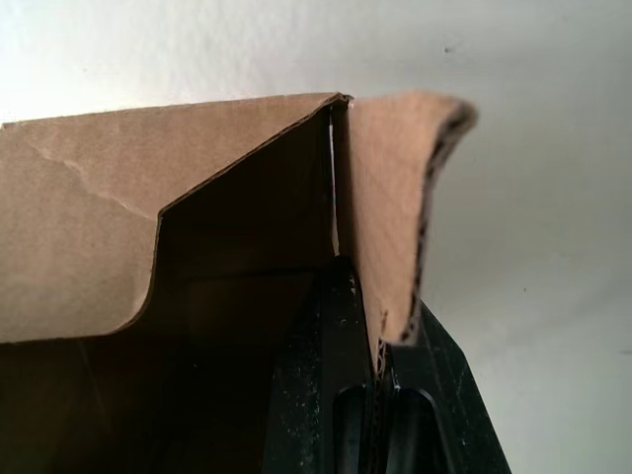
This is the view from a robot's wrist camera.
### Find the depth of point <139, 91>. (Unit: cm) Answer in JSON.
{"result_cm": 15.1}

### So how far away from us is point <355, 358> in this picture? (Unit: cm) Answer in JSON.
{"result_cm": 6.3}

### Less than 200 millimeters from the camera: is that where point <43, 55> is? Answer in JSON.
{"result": true}

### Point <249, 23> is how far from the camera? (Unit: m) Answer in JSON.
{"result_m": 0.151}

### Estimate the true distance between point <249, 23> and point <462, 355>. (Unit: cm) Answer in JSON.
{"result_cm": 14.3}

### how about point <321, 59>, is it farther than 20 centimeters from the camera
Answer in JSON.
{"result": false}

